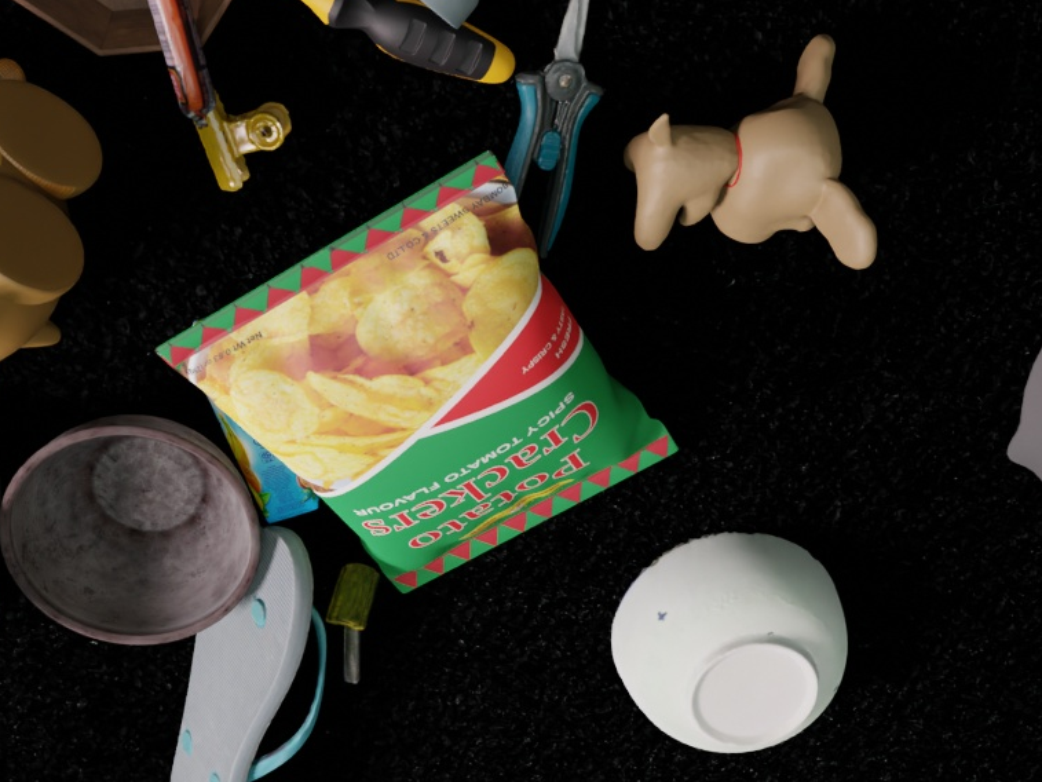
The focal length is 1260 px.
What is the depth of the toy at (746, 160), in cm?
65.6
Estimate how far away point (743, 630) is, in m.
0.773
